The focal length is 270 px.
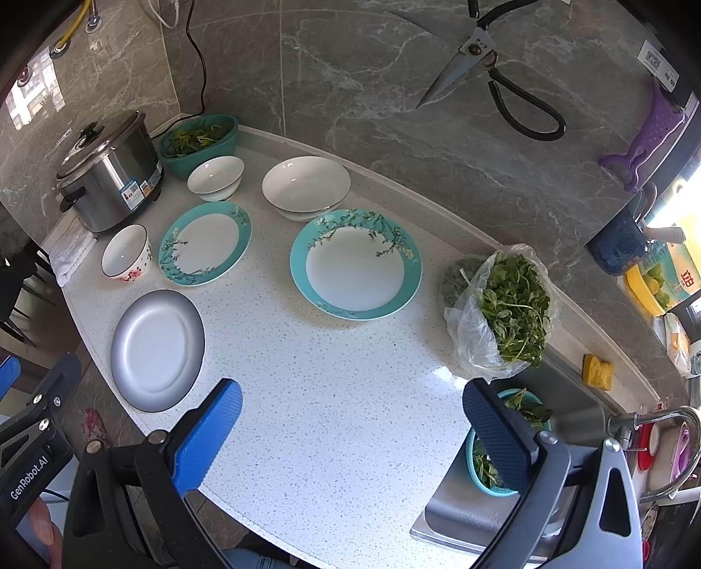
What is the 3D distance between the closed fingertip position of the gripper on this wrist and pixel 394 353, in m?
0.24

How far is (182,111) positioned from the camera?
0.59 m

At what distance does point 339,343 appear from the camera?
0.36 meters

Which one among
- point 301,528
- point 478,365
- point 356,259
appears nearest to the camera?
point 301,528

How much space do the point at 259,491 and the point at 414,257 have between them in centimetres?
40.9

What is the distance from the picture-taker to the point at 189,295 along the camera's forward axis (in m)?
0.39

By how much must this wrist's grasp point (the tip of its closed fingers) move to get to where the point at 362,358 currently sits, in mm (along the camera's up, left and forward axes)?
(-37, -17, 223)

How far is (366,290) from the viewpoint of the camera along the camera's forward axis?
0.40m

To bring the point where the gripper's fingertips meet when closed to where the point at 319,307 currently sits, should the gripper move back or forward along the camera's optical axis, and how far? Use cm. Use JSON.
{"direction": "forward", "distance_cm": 23.0}

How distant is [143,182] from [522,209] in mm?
723

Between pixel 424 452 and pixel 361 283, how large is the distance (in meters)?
0.26

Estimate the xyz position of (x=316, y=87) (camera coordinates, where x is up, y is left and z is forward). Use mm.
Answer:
(375, 56, 356)

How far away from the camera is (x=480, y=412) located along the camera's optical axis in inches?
3.30

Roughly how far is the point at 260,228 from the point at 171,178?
34.8 centimetres

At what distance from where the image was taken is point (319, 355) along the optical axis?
0.35 meters

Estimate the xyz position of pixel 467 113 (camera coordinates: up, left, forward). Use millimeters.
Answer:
(257, -160, 272)

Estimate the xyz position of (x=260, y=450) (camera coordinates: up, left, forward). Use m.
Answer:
(-0.191, 0.114, 0.297)

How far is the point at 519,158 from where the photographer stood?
27.5 cm

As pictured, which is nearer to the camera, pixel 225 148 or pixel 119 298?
pixel 119 298

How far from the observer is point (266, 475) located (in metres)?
0.28

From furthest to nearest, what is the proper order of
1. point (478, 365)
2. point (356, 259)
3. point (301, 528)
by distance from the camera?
point (356, 259) → point (478, 365) → point (301, 528)

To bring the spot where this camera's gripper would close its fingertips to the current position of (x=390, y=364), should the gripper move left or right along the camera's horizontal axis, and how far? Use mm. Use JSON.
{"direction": "right", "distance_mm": 53}

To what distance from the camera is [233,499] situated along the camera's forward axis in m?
0.26

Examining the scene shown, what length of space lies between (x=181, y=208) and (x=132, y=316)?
0.827 ft

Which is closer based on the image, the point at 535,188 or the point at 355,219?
the point at 535,188

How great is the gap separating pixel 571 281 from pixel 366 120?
44.0 cm
